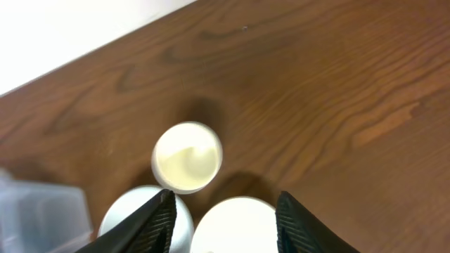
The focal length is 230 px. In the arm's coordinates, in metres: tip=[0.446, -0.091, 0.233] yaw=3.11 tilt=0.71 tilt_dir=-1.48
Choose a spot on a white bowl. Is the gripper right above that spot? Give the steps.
White bowl: pixel (186, 157)
Going straight down, the gripper lands at: (239, 197)
Offset right in the picture ≈ -0.077 m
Offset up in the picture ≈ 0.055 m
Picture right, in the arm's axes = (cos(yaw), sin(yaw)) = (cos(3.11), sin(3.11)) = (-1.000, 0.032)
Picture up, in the arm's axes = (-sin(yaw), cos(yaw)) = (-0.032, -1.000)
Move = offset right × picture right + offset up × picture up = -0.077 × (-1.000, 0.032) + 0.055 × (-0.032, -1.000) = (0.075, -0.057) m
Goal = tip + move = (0.446, -0.091) + (0.075, -0.057) = (0.521, -0.148) m
Length of the move = √(0.075² + (-0.057)²) = 0.094 m
Lined up (within 0.02 m)? 0.094 ≥ 0.02, so no
